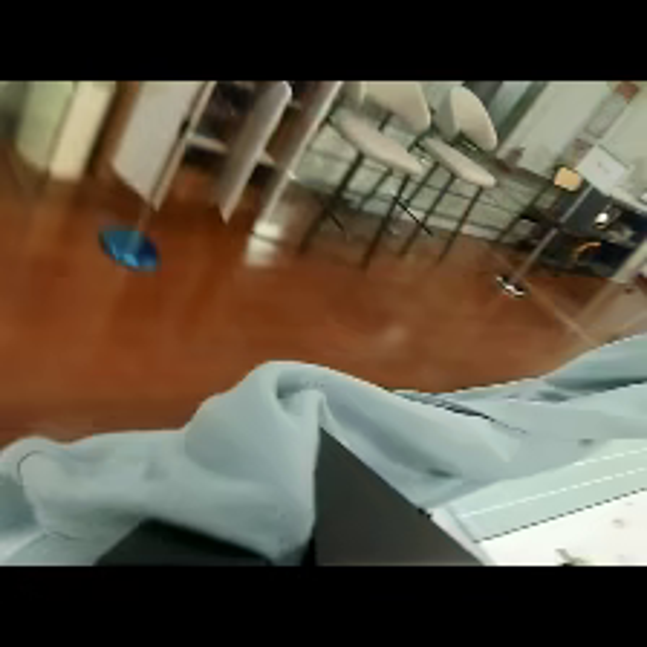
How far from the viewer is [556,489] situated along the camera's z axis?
50.19 inches

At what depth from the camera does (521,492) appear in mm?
1215

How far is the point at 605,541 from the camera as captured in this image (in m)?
1.22

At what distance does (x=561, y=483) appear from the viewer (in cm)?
130.0

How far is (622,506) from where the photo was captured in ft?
4.42

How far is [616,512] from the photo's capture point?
1.32 meters

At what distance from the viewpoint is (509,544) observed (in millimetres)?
1089

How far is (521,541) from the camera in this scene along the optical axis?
1110 millimetres
